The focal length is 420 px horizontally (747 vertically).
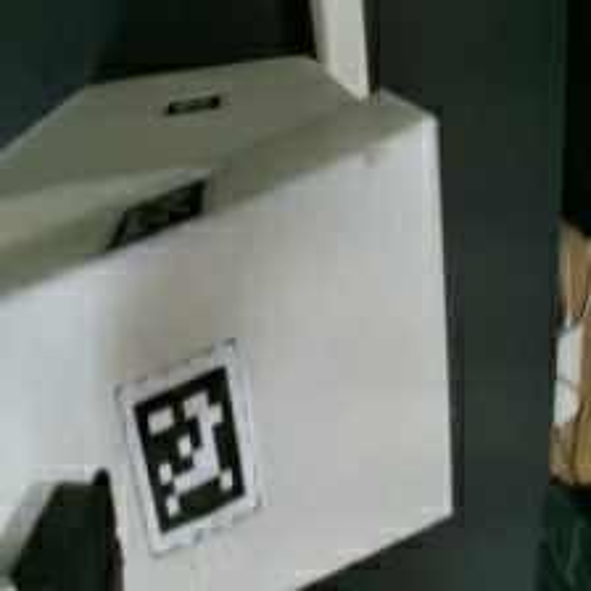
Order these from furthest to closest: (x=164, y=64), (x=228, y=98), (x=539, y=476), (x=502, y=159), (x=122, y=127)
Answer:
(x=539, y=476)
(x=502, y=159)
(x=164, y=64)
(x=228, y=98)
(x=122, y=127)

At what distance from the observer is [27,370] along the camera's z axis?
0.08m

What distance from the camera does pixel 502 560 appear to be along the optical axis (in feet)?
1.17

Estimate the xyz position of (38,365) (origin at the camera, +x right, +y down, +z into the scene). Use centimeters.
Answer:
(-5.2, 0.8, 8.2)

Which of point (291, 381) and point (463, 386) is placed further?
point (463, 386)

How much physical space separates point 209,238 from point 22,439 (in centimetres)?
4.5

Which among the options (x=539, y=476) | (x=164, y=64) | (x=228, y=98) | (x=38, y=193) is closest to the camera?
(x=38, y=193)

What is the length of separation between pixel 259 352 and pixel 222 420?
1.2 cm

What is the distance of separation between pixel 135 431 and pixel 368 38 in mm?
201

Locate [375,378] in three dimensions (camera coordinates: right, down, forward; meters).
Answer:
(0.017, 0.011, 0.094)

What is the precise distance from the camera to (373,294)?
0.09m

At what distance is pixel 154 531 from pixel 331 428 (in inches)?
1.66

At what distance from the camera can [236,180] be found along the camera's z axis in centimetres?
9.3

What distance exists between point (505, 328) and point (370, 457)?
249 mm

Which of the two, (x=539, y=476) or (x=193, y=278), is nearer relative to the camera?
(x=193, y=278)

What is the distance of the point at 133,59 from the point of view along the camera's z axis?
8.89 inches

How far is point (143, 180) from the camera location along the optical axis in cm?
10.5

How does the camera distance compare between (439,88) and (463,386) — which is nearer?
(439,88)

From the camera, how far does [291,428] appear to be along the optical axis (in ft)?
0.30

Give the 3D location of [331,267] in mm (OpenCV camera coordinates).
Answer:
(7, -3, 88)

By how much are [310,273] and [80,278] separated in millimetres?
45

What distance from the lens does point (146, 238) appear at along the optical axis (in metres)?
0.08

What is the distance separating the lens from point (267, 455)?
0.309 ft
